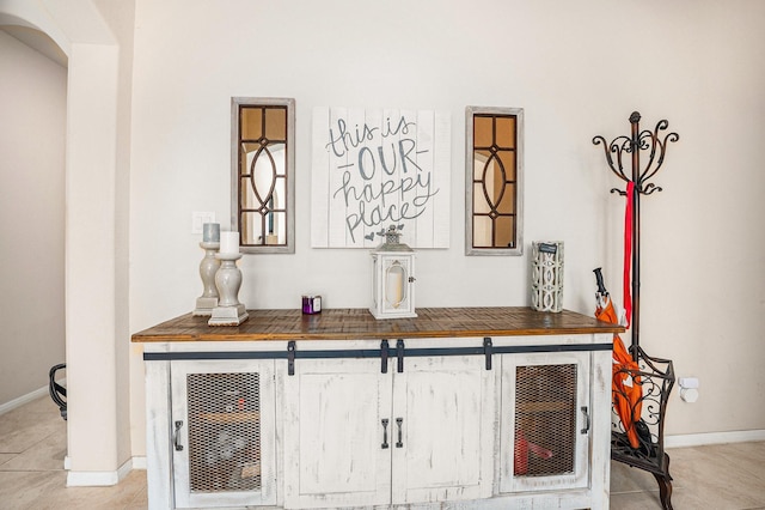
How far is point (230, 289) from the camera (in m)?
1.648
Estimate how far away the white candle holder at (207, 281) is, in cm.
182.9
